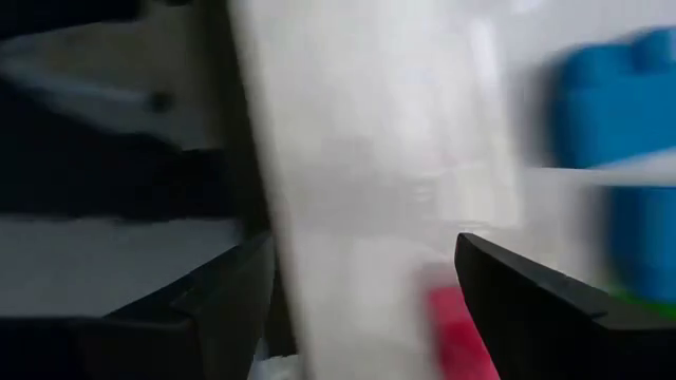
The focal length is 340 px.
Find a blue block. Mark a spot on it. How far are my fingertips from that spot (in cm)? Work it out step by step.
Where the fingertips would meet: at (368, 249), depth ≈ 10.9 cm
Blue block: at (614, 109), depth ≈ 15.9 cm
Ahead = object depth − fingertip depth = 15.9 − 10.9 = 5.0 cm
Right of the fingertips ≈ 12.0 cm
Down from the fingertips ≈ -5.7 cm
Straight-line distance = √(ahead² + right² + down²) = √(5.0² + 12.0² + (-5.7)²) = 14.2 cm
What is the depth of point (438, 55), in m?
0.188
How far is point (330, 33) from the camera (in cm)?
18.9
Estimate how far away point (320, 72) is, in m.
0.191
